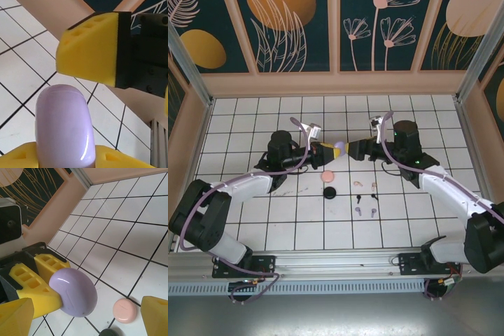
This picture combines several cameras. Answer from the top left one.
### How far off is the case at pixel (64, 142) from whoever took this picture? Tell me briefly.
That's 74 millimeters.

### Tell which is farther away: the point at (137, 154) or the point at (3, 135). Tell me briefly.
That's the point at (137, 154).

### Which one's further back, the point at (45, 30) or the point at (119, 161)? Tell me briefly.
the point at (45, 30)

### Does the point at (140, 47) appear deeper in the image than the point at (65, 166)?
Yep

